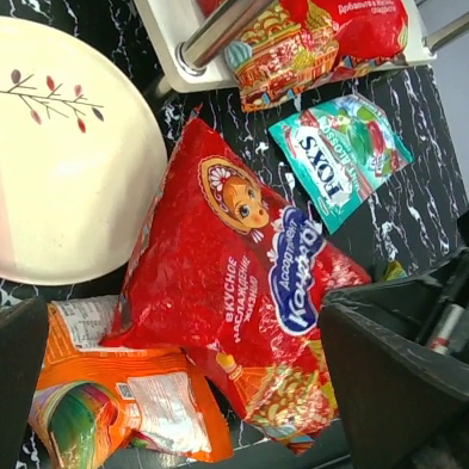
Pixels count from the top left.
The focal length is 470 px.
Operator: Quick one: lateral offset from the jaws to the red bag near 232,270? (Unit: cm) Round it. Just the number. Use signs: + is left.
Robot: -3
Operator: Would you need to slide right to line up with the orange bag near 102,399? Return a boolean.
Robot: false
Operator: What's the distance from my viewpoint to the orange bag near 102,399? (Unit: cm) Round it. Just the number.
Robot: 27
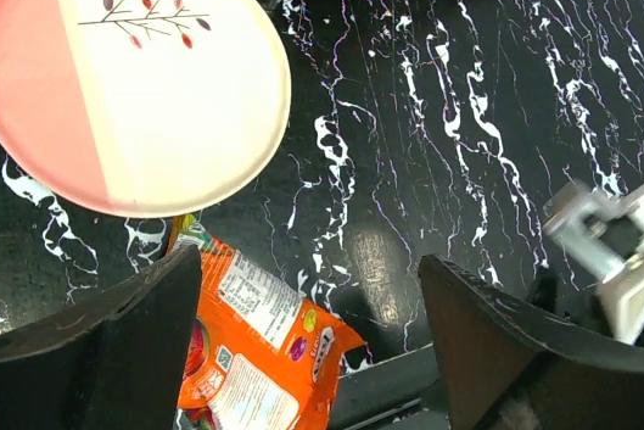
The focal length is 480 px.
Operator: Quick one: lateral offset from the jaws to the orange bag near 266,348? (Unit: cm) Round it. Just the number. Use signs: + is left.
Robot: +3
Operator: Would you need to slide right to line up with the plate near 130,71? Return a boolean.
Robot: false
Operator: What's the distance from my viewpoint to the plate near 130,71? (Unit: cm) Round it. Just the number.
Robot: 33
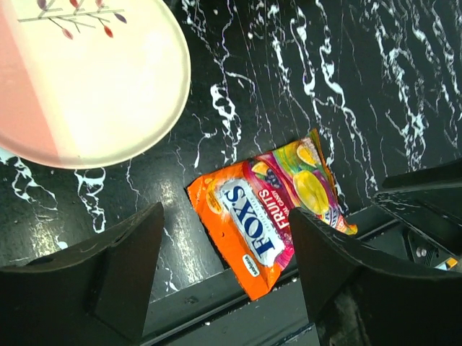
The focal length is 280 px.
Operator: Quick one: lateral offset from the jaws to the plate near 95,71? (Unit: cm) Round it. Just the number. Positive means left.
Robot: +13
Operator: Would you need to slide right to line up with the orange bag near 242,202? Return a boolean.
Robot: true
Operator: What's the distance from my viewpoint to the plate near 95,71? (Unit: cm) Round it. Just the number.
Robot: 27
